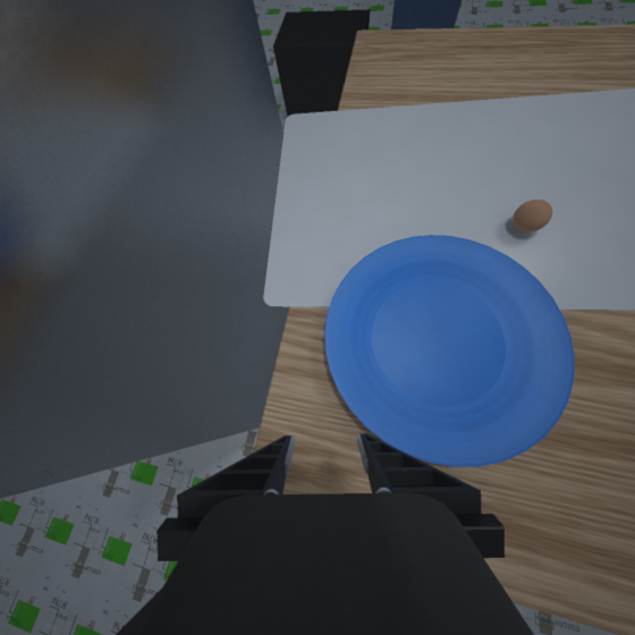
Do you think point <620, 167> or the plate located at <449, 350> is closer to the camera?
The plate located at <449, 350>.
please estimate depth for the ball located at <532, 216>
I'd say 32.2 cm.
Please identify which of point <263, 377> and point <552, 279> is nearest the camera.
Point <552, 279>, by the look of it.
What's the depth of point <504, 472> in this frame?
Point <504, 472> sits about 27.1 cm away.
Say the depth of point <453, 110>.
About 43.6 cm from the camera.
